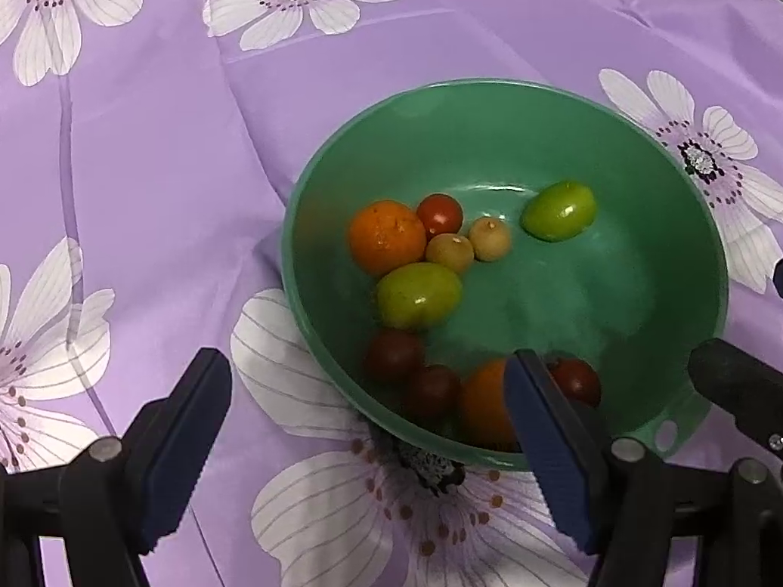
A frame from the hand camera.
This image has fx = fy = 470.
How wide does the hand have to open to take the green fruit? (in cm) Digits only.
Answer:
3.4
